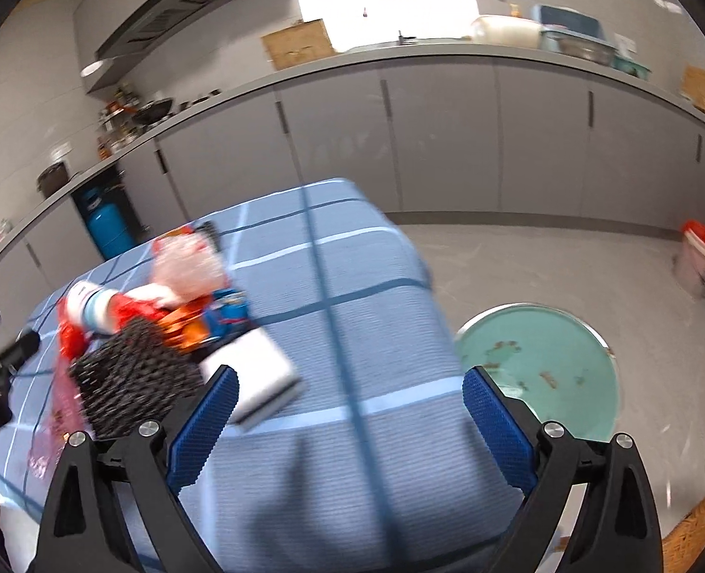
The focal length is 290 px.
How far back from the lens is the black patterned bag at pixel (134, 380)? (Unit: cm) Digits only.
16.6
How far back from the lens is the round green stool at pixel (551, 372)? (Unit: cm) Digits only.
33.1
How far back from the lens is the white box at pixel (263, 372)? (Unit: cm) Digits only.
17.3
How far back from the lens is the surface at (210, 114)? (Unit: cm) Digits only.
107.6
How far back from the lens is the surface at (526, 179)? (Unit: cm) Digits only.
98.3
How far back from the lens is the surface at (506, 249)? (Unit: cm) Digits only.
103.7
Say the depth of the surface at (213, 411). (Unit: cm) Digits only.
8.5
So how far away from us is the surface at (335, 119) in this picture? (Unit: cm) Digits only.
102.2
